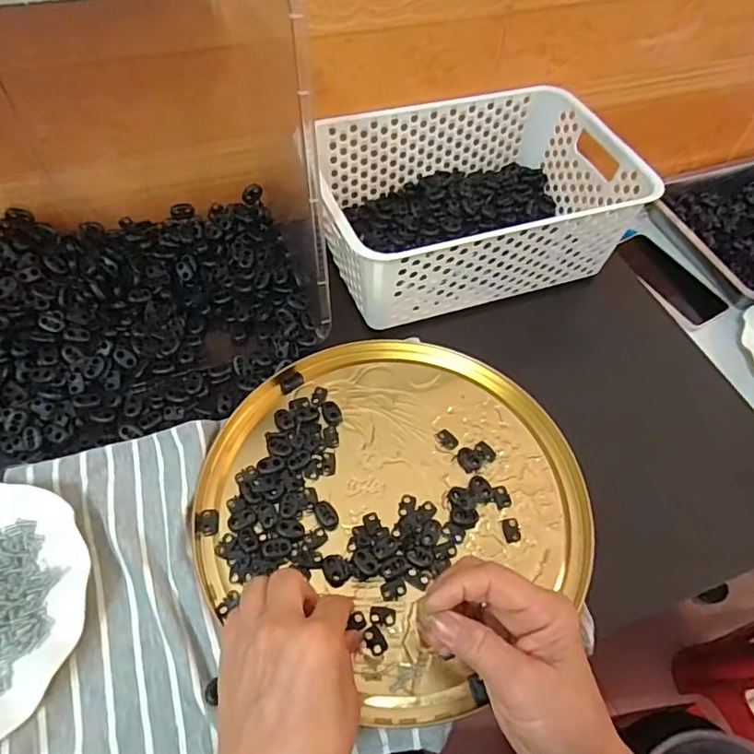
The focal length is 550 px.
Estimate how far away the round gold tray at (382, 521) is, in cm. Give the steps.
Opposite edges: (191, 532), (594, 532)
Actual span: about 32.2 cm
Apparent span = 594 - 191 = 403 px
Distance = focal length * actual span / apparent span = 550 * 32.2 / 403 = 43.9 cm
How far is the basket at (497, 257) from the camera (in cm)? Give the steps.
Opposite edges: (325, 237), (663, 182)
Actual span: about 35.3 cm
Apparent span = sqrt((663 - 325)^2 + (237 - 182)^2) = 342 px
Distance = focal length * actual span / apparent span = 550 * 35.3 / 342 = 56.8 cm
